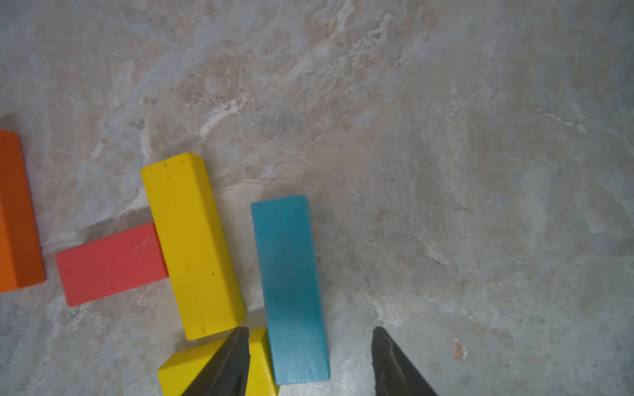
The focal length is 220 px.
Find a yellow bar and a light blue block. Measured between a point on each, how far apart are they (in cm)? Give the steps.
Yellow bar: at (190, 233), depth ≈ 12.1 cm
Light blue block: at (280, 216), depth ≈ 11.7 cm
Offset in the image plane ≈ 5.0 cm
Depth offset = 12.1 - 11.7 = 0.4 cm
Total distance = √(offset in the image plane² + depth offset²) = √(5.0² + 0.4²) = 5.0 cm
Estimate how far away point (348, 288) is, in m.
0.129
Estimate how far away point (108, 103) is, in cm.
13.8
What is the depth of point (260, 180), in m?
0.132
